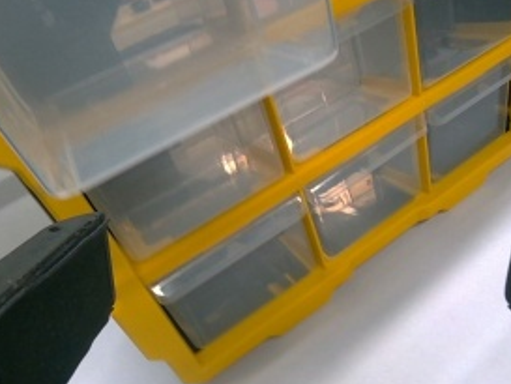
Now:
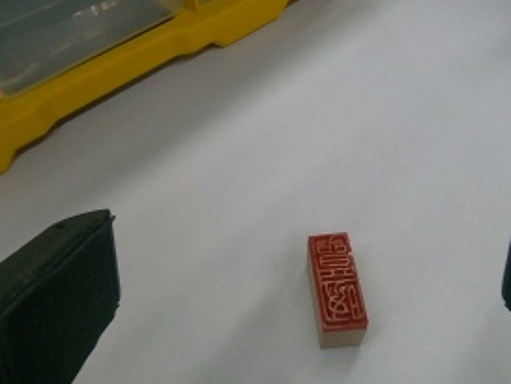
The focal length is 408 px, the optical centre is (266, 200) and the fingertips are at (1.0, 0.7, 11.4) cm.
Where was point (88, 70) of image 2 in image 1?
[372, 238]
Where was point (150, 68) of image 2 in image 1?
[402, 231]
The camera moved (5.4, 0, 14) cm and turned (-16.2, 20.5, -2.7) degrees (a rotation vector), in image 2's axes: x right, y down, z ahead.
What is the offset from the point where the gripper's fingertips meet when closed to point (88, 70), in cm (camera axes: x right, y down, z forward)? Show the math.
Same point in image 1: (372, 238)
Lens distortion: small
Without the rotation = (372, 238) rotated by (16.2, -20.5, 2.7) degrees = (224, 122)
Disparity in x = 224 − 88 = 136 px
Pixels from centre = 224 − 266 = -42 px
Depth = (focal length × move right − pixels from centre × move ahead) / disparity = (408 × 5.4 − (-42) × 14) / 136 = (2203.2 − (-588)) / 136 = 2791.2 / 136 = 20.5 cm
Right of the camera = (x − centre x) × depth / focal length = (88 − 266) × 20.5 / 408 = -8.9 cm
Down from the camera = (y − centre y) × depth / focal length = (70 − 200) × 20.5 / 408 = -6.5 cm
From the fingertips = (right, down, depth) − fingertips = (-8.9, -6.5, 20.5) − (1.0, 0.7, 11.4) = (-9.9, -7.2, 9.1) cm
If I closed now, would that point be between the fingertips? no
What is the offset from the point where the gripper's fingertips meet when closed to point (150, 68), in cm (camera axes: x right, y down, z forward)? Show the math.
Same point in image 1: (402, 231)
Lens distortion: small
Without the rotation = (402, 231) rotated by (16.2, -20.5, 2.7) degrees = (253, 117)
Disparity in x = 253 − 150 = 103 px
Pixels from centre = 253 − 266 = -13 px
Depth = (focal length × move right − pixels from centre × move ahead) / disparity = (408 × 5.4 − (-13) × 14) / 103 = (2203.2 − (-182)) / 103 = 2385.2 / 103 = 23.2 cm
Right of the camera = (x − centre x) × depth / focal length = (150 − 266) × 23.2 / 408 = -6.6 cm
Down from the camera = (y − centre y) × depth / focal length = (68 − 200) × 23.2 / 408 = -7.5 cm
From the fingertips = (right, down, depth) − fingertips = (-6.6, -7.5, 23.2) − (1.0, 0.7, 11.4) = (-7.6, -8.2, 11.8) cm
If I closed now, would that point be between the fingertips? no
